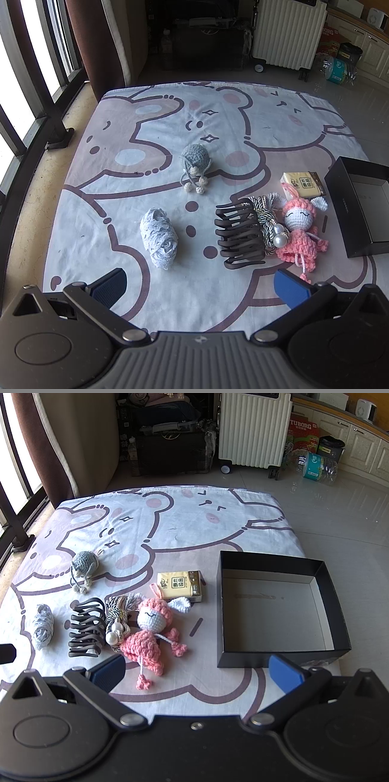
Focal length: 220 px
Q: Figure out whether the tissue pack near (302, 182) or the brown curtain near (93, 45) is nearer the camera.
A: The tissue pack.
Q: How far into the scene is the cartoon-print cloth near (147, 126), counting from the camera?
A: 19.4 inches.
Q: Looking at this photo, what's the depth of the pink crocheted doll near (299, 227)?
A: 12.2 inches.
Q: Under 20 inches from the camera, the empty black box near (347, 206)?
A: Yes.
